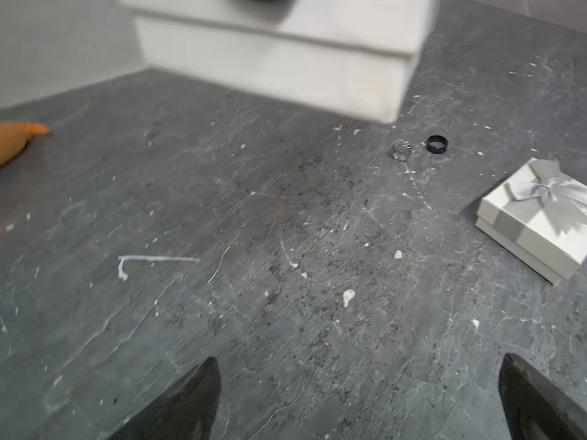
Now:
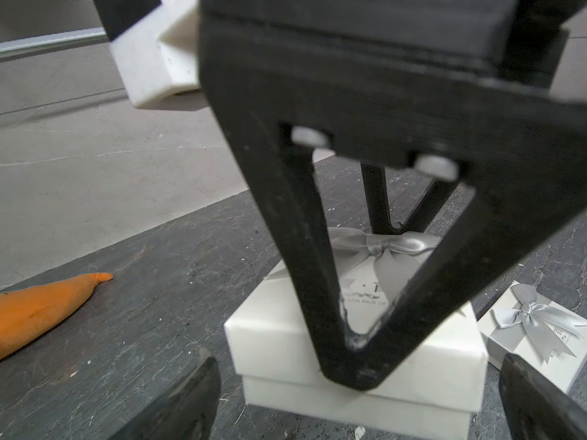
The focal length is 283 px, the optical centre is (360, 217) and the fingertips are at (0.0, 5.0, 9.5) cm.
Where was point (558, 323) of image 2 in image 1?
[580, 199]
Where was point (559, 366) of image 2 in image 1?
[578, 238]
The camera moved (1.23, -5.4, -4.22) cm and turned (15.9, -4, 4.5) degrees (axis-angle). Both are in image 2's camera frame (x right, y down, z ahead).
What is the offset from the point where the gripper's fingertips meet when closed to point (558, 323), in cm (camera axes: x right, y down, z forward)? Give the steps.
In image 1: (580, 199)
Lens distortion: small, but non-square pixels can throw off triangulation
Estimated depth ≈ 24.2 cm
Right of the camera ≈ 17.0 cm
Down from the camera ≈ 8.6 cm
From the fingertips = (right, down, depth) − fingertips = (17.0, 8.6, 24.2) − (0.0, 5.0, 9.5) = (17.0, 3.6, 14.7) cm
Between the fingers? no
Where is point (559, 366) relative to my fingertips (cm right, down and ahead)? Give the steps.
In image 1: (578, 238)
Lens distortion: small
Without the rotation = (578, 238) rotated by (-15.9, 4, -4.5) degrees = (629, 304)
Disparity in x = 629 − 559 = 70 px
Pixels from centre = 629 − 360 = 269 px
Depth = (focal length × move right − pixels from centre × move ahead) ÷ disparity = (283 × 1.23 − 269 × (-4.22)) ÷ 70 = (348.09 − (-1135.18)) ÷ 70 = 1483.27 ÷ 70 = 21.2 cm
Right of the camera ≈ 15.0 cm
Down from the camera ≈ 10.6 cm
From the fingertips = (right, down, depth) − fingertips = (15.0, 10.6, 21.2) − (0.0, 5.0, 9.5) = (15.0, 5.6, 11.7) cm
Between the fingers? no
